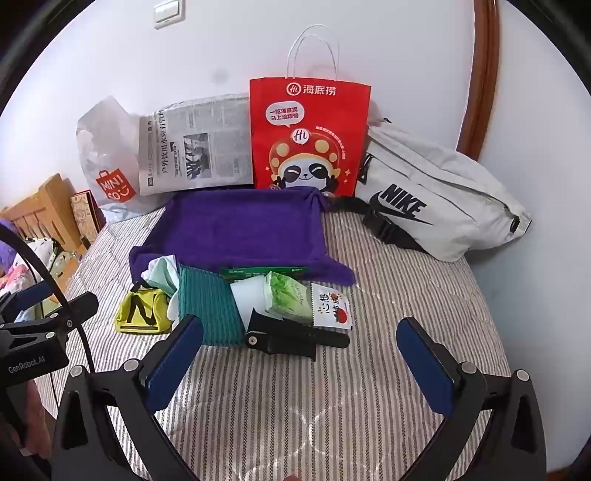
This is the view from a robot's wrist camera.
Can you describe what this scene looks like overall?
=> Several everyday items are laid out on a striped, quilted cover against a pale wall, including bags, a newspaper, a purple cloth and some small packets. Black gripper arms with dark blue pads reach in from the lower left and right. A wooden piece of furniture is partly visible at the far left.
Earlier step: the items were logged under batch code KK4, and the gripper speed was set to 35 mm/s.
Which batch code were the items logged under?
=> KK4
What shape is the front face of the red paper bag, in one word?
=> Rectangular
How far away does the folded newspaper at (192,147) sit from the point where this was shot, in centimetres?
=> It's about 41.7 cm away.
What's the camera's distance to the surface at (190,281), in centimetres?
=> It's 27.9 cm away.
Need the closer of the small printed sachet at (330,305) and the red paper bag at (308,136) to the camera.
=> The small printed sachet is in front.
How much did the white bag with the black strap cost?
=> Can't tell from the photo.
